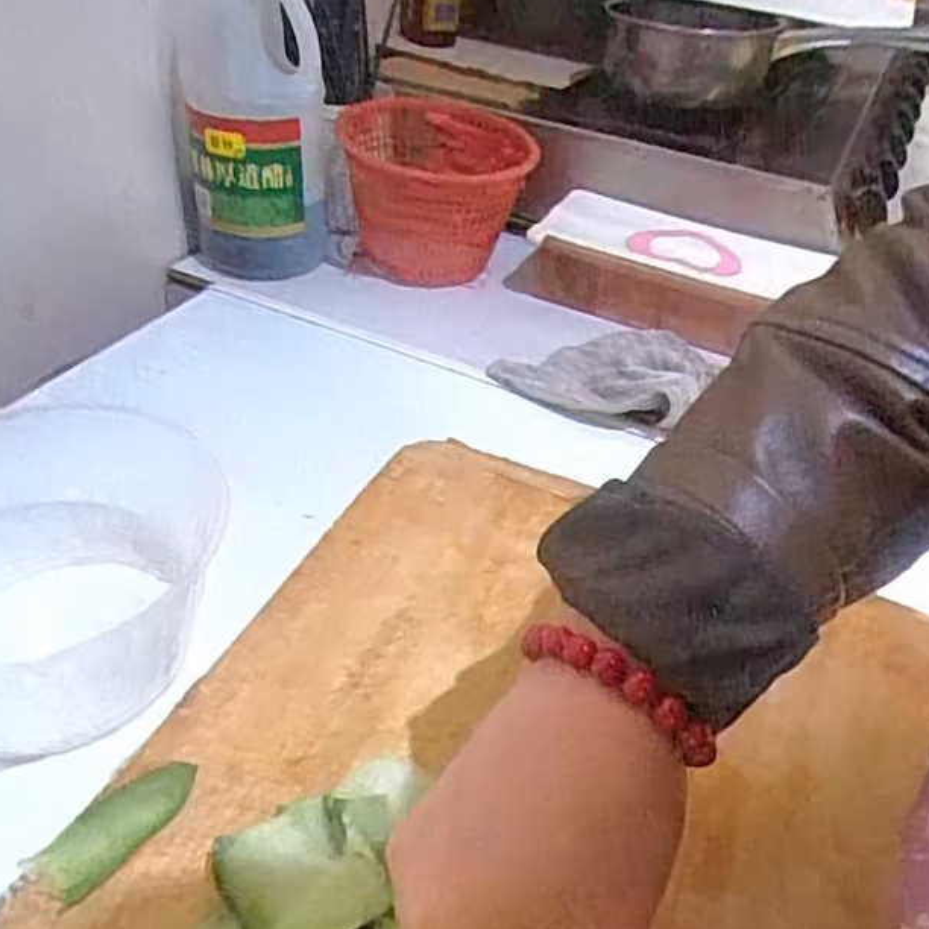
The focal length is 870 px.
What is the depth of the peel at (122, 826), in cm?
34.2
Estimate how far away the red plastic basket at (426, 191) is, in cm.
85.8
